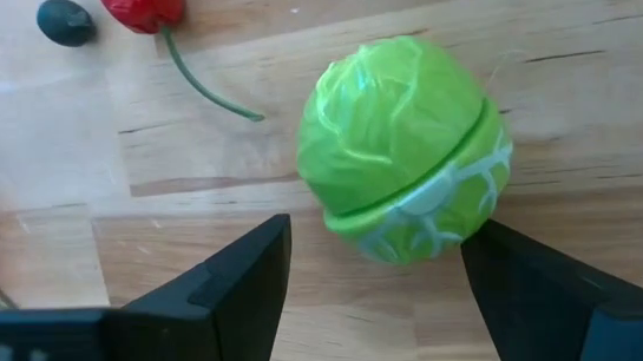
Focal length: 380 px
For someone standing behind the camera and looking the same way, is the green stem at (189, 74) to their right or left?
left
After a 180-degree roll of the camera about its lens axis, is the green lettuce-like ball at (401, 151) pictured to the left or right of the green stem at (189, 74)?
left
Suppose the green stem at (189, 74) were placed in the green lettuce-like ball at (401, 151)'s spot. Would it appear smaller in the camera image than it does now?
no
